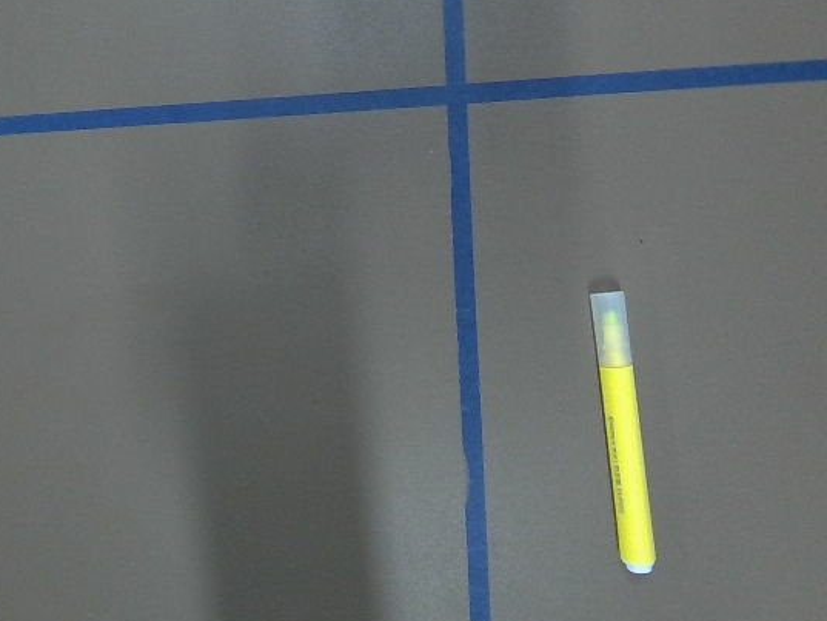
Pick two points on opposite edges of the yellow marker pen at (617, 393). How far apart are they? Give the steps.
Actual size ≈ 13.5 cm
Edges: (606, 293), (639, 572)
Apparent size = √((639 − 606)² + (572 − 293)²) = 281 px
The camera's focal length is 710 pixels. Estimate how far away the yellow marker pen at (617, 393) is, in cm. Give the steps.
Depth = focal length × actual size / apparent size = 710 × 13.5 / 281 = 34.1 cm
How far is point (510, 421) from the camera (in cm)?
35.9
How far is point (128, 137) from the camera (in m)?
0.383
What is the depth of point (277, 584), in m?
0.373
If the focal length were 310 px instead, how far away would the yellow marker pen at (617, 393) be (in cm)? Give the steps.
Depth = focal length × actual size / apparent size = 310 × 13.5 / 281 = 14.9 cm
